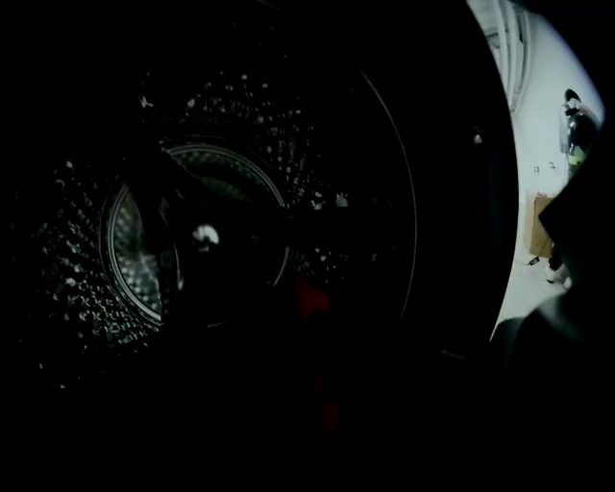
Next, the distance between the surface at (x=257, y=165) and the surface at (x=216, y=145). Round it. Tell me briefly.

About 0.13 m, straight-line.

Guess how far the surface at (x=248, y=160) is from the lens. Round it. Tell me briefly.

It's about 0.36 m away.

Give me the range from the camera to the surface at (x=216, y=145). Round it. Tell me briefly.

I'd say 0.31 m.

